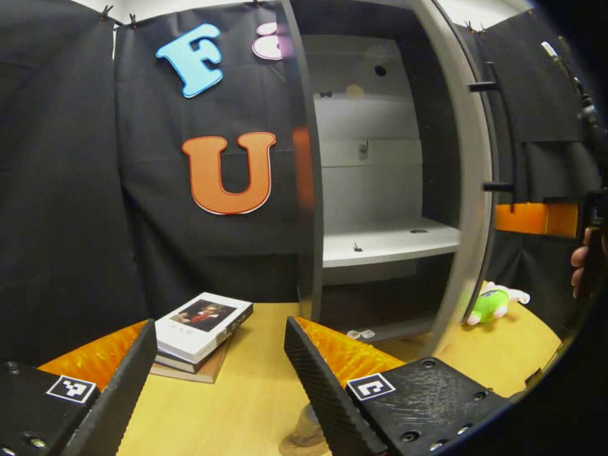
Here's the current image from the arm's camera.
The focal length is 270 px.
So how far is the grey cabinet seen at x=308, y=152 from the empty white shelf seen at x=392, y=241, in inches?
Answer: roughly 10.2 in
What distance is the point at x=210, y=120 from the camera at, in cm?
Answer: Roughly 77.6 cm from the viewpoint.
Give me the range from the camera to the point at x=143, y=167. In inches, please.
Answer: That's 29.5 in.
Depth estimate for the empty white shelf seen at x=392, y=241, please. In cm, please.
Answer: About 51.6 cm.
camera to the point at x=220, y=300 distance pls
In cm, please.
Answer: I'd estimate 66.0 cm.
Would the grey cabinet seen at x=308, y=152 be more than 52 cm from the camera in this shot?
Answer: no
